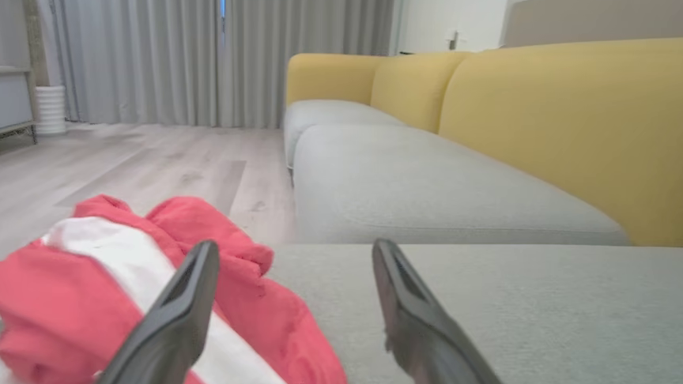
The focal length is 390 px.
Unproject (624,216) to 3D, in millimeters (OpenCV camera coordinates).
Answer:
(554, 51, 818)

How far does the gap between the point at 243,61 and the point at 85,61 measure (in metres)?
1.39

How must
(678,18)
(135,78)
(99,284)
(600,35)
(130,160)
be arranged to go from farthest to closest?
1. (135,78)
2. (130,160)
3. (600,35)
4. (678,18)
5. (99,284)

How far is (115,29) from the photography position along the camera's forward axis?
127.14 inches

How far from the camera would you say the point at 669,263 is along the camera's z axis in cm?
50.4

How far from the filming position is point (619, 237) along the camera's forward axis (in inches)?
29.88

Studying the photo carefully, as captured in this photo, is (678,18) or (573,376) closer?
(573,376)

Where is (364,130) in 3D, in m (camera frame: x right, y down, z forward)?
(0.078, -0.218, 1.437)

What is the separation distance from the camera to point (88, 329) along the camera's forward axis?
165 millimetres

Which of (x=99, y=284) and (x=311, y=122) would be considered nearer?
(x=99, y=284)

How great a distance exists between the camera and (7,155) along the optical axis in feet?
6.97

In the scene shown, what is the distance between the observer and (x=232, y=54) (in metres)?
3.46

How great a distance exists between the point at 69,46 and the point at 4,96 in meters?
1.36

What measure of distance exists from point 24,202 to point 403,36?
2868mm

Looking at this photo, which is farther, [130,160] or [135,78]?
[135,78]

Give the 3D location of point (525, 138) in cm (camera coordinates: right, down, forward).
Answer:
(50.9, -14.6, 116.1)

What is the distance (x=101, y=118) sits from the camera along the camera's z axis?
3377mm

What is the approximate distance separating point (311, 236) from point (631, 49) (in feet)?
2.62

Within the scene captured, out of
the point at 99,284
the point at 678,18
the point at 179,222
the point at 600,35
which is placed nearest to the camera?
the point at 99,284

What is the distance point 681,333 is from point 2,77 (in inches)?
116.28

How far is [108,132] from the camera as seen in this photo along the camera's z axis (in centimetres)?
297.0

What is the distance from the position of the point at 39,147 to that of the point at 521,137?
2757 millimetres

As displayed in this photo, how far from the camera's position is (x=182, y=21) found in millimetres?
3322
